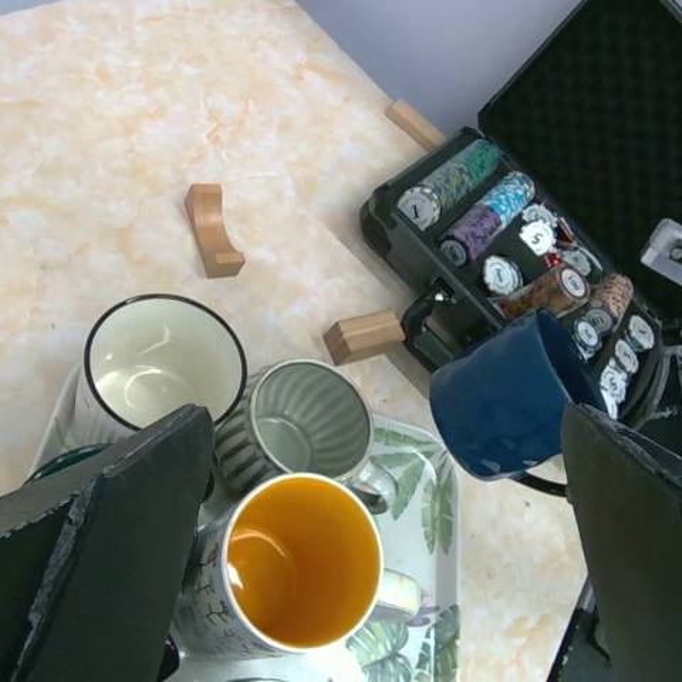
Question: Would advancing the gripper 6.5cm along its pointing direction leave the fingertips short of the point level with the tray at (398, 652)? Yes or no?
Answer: no

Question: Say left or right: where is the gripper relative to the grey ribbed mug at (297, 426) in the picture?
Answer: right

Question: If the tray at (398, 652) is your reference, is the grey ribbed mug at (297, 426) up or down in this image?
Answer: up

